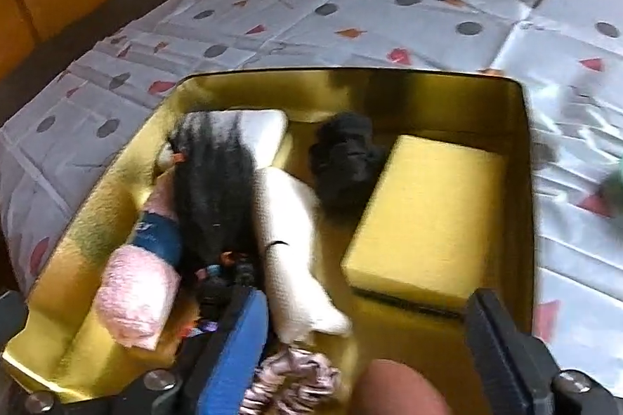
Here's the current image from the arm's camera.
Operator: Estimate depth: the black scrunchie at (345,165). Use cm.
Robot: 25.7cm
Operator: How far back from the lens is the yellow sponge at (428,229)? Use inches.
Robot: 8.9in
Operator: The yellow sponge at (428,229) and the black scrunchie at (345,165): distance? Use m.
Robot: 0.064m
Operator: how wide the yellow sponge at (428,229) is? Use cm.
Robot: 7.2cm
